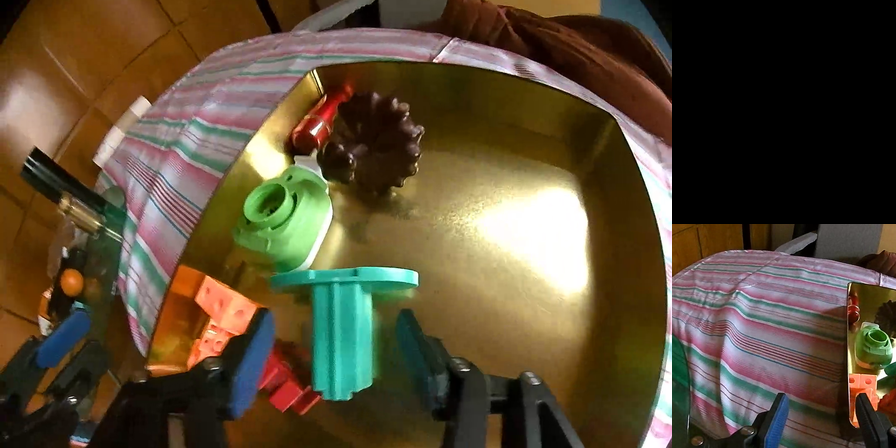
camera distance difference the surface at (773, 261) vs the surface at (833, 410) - 0.364 m
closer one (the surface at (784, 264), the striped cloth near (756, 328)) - the striped cloth near (756, 328)
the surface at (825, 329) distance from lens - 0.295 m
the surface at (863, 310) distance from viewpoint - 0.325 m
